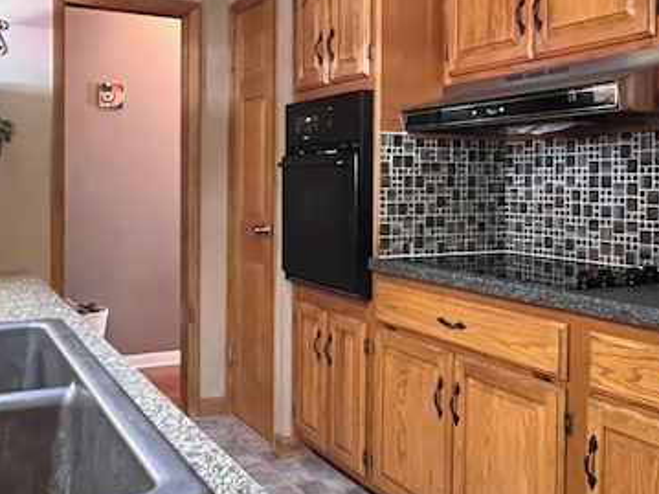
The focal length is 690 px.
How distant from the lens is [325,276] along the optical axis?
274 cm

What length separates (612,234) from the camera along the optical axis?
2.42 m

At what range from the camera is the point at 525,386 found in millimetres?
1932

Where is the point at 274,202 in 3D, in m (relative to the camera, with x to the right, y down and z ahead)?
(-0.26, -0.21, 3.18)

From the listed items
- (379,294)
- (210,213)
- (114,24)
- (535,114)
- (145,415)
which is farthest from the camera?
(114,24)

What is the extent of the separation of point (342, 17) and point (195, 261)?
152 cm

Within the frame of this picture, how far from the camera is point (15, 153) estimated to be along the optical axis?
307 cm

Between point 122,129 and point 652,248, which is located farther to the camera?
point 122,129

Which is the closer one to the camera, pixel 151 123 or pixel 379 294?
pixel 379 294

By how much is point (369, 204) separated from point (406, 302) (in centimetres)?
39

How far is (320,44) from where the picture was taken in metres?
2.81

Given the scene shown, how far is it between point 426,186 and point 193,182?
137cm

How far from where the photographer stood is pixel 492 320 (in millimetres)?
2023

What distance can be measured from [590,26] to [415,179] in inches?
31.7

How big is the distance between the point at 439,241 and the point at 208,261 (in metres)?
1.38

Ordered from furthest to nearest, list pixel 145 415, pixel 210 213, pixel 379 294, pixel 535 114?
pixel 210 213 → pixel 379 294 → pixel 535 114 → pixel 145 415

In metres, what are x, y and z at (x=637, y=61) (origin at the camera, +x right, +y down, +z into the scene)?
(0.84, -0.51, 1.94)

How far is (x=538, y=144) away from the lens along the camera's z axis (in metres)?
2.70

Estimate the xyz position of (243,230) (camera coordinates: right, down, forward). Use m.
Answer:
(-0.44, -0.09, 3.49)

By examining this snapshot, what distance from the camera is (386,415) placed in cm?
253

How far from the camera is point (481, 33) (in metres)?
2.44

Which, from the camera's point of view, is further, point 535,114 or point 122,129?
point 122,129

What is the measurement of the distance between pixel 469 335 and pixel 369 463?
80 cm
